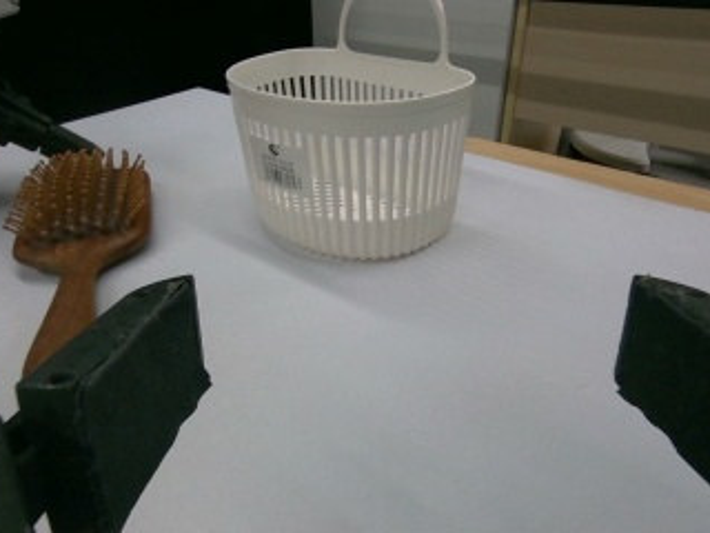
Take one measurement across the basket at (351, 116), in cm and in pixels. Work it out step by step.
True span ≈ 13.8 cm
Edges: (246, 156), (469, 107)
Span in pixels = √((469 - 246)² + (156 - 107)²) = 228 px
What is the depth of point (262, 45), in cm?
148.8
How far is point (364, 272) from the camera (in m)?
0.298
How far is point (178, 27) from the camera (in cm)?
119.8
